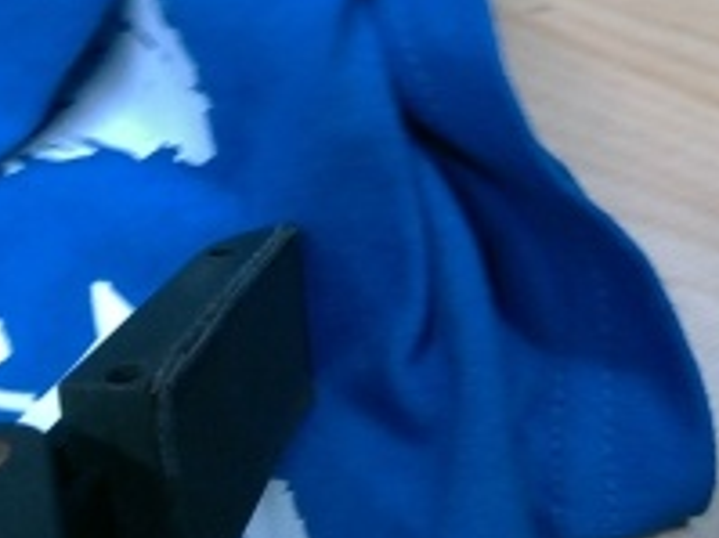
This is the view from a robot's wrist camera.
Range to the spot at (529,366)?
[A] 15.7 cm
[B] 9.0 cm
B

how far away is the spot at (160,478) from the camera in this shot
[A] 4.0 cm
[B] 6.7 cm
B

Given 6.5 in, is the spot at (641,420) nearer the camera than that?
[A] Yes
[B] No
A

